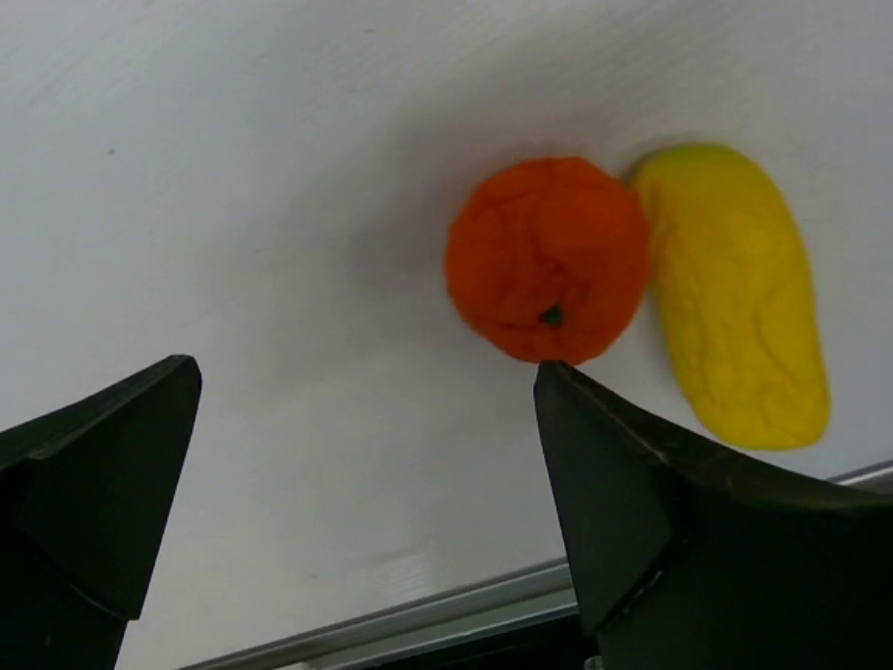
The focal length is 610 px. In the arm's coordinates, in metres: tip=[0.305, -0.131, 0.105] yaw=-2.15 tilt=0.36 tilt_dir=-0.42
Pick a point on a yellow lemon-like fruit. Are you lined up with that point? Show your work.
Yellow lemon-like fruit: pixel (729, 255)
Where the gripper would land: (387, 221)
Gap right in the image ≈ 0.105 m
Gap up in the image ≈ 0.010 m (as if seen from straight overhead; perspective puts the point's pixel below the landing spot)
Image right, in the arm's axes = (cos(yaw), sin(yaw)) = (cos(-2.15), sin(-2.15)) = (-0.547, -0.837)
Image up, in the arm's axes = (-sin(yaw), cos(yaw)) = (0.837, -0.547)
Move = gap right × image right + gap up × image up = 0.105 × (-0.547, -0.837) + 0.010 × (0.837, -0.547) = (-0.049, -0.093) m
New position = tip + move = (0.305, -0.131) + (-0.049, -0.093) = (0.256, -0.224) m
Distance to move = √((-0.049)² + (-0.093)²) = 0.105 m
Lined up (within 0.02 m)? 0.105 ≥ 0.02, so no
